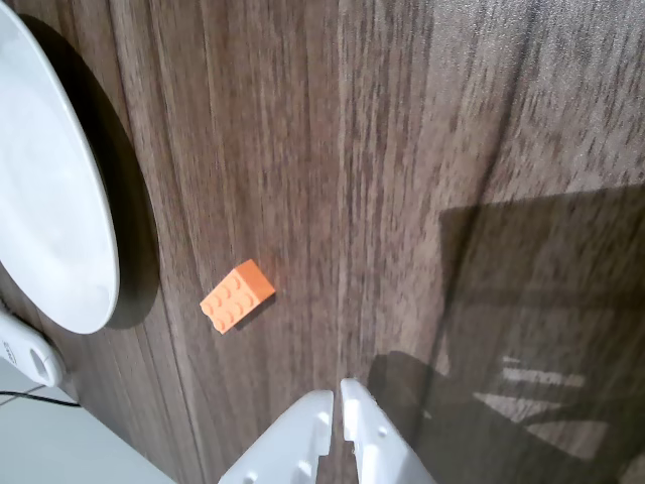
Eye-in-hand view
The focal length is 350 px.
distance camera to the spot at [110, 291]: 154 millimetres
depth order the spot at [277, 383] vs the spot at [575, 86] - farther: the spot at [277, 383]
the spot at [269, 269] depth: 129 millimetres
